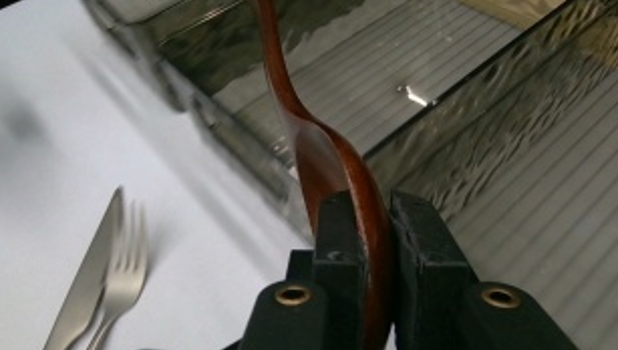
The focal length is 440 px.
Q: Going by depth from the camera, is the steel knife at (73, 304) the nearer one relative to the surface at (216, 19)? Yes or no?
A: Yes
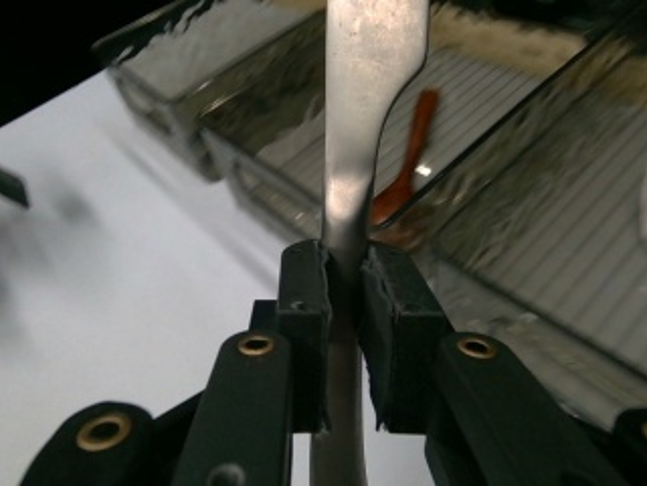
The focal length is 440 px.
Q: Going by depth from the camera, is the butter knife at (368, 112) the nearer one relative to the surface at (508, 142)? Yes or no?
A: Yes
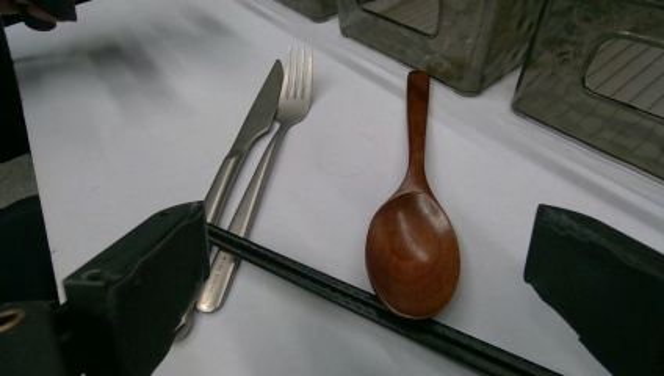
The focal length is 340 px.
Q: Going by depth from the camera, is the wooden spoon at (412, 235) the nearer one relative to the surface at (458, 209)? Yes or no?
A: Yes
